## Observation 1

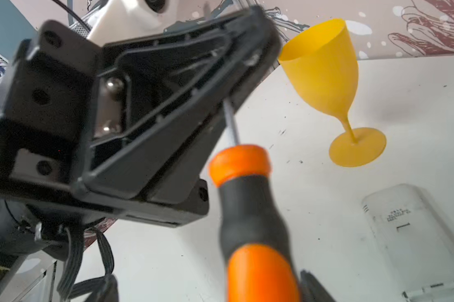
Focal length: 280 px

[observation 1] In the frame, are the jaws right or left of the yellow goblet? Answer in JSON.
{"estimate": "left"}
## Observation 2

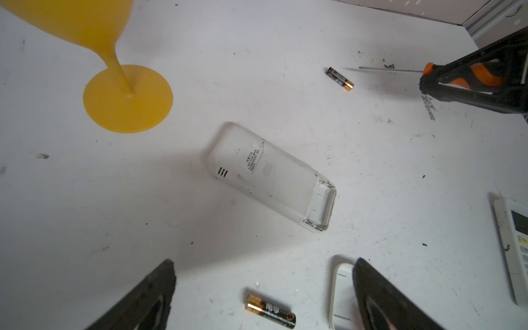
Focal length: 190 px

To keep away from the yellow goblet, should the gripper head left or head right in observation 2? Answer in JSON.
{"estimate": "right"}
